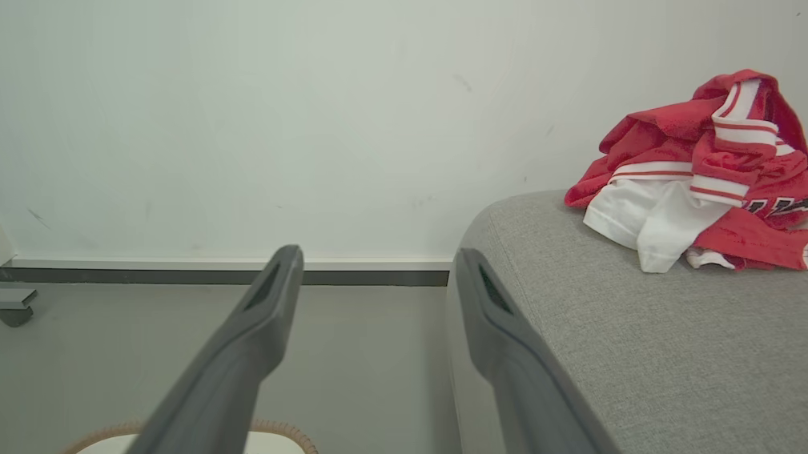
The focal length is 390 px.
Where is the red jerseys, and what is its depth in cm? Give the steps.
Pixel: (721, 170)
Edge pixels: (646, 272), (805, 136)
Apparent span = sqrt((805 - 646)**2 + (272 - 136)**2) = 209 px
Real span ~ 16.0 cm
Depth = focal length * real span / apparent span = 390 * 16.0 / 209 = 29.9 cm
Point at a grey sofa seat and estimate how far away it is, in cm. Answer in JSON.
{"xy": [674, 379], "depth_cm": 24.1}
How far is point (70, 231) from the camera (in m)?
0.85
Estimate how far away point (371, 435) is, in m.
0.58
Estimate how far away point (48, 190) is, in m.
0.80
